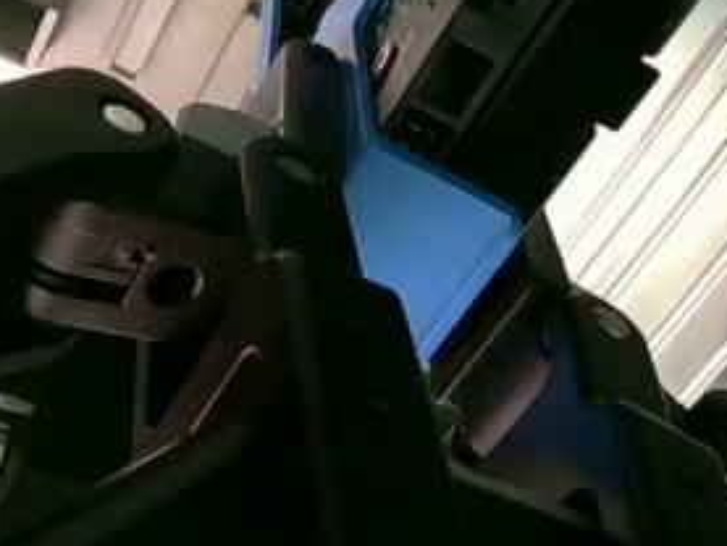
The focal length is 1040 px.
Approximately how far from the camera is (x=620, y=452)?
10.2 cm

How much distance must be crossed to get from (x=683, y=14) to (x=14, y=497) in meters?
1.238

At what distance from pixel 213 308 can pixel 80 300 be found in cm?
1.5

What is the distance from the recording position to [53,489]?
1.227m

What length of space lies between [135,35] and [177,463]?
409mm

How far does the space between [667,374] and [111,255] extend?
534mm

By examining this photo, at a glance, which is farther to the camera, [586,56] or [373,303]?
[586,56]

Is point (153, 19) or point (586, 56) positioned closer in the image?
point (586, 56)

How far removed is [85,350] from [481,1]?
6.5 centimetres

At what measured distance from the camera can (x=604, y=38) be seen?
0.425 ft

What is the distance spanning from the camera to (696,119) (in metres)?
0.511

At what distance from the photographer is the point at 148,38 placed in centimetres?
46.1

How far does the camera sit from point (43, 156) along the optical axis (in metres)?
0.097

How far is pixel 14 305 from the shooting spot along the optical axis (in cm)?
10.3

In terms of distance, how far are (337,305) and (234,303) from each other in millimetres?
14

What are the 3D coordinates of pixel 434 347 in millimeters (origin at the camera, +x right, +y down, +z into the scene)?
(10, 10, 142)

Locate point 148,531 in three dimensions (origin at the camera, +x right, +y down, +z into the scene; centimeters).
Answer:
(-1.5, 1.8, 7.4)

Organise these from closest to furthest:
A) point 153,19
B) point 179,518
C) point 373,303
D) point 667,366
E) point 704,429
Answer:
1. point 179,518
2. point 373,303
3. point 704,429
4. point 153,19
5. point 667,366

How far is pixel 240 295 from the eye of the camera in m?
0.103

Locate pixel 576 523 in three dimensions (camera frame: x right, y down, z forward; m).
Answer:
(0.019, 0.023, 0.095)

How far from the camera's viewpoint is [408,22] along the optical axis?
0.490ft

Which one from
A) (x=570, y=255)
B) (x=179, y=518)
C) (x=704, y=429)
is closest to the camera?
(x=179, y=518)

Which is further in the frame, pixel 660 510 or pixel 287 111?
pixel 287 111
